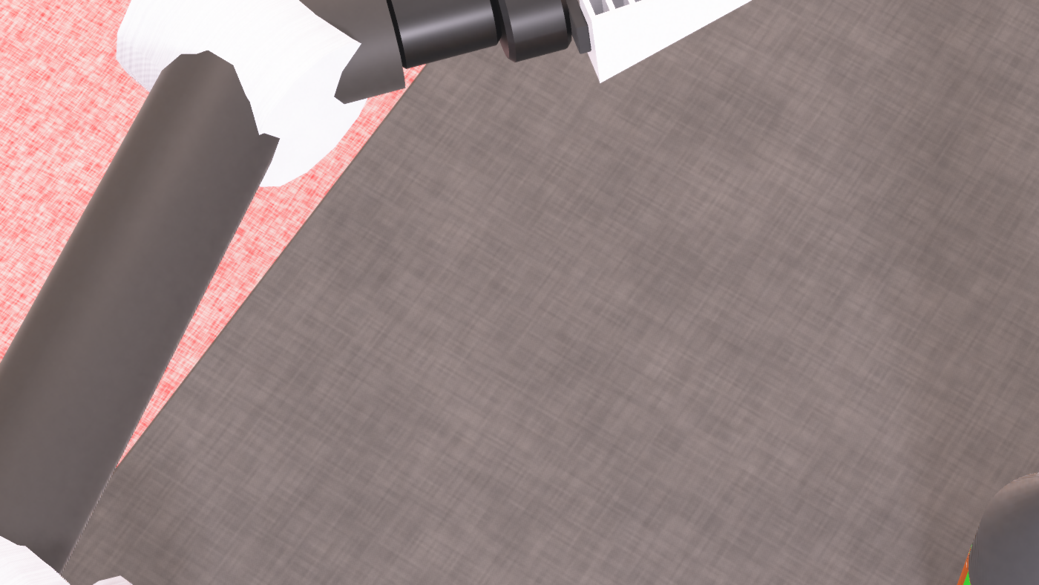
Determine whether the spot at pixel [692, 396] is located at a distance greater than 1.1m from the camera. yes
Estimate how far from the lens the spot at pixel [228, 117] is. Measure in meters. 1.31m
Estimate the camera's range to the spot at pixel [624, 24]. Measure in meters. 1.34m
